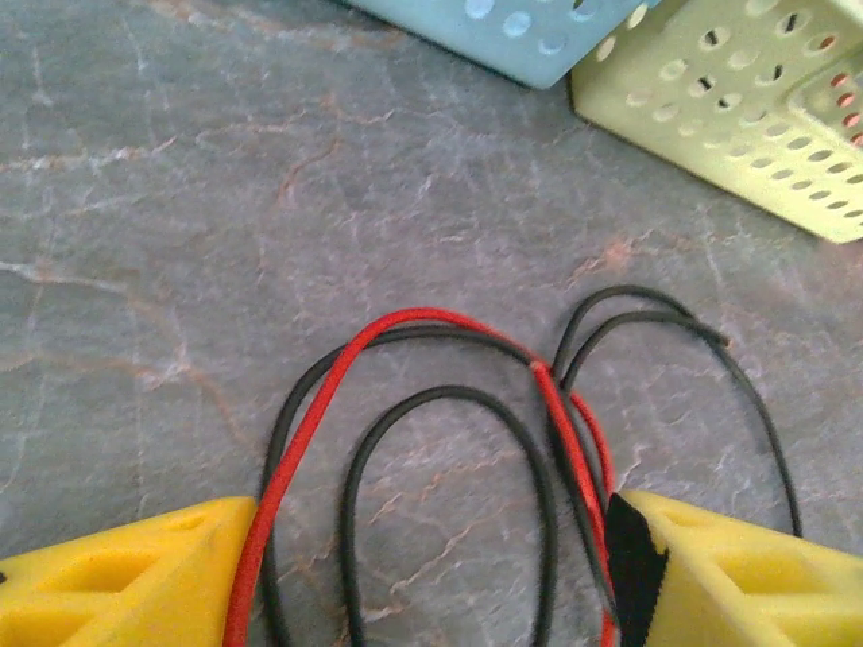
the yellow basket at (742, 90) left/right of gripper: right
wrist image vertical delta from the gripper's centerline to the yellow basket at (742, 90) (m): 0.065 up
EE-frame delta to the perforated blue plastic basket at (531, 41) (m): 0.033 right, 0.081 up, 0.133 forward
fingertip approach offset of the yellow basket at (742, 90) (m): 0.140
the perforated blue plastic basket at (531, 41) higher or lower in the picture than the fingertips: higher
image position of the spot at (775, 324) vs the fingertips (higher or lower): higher
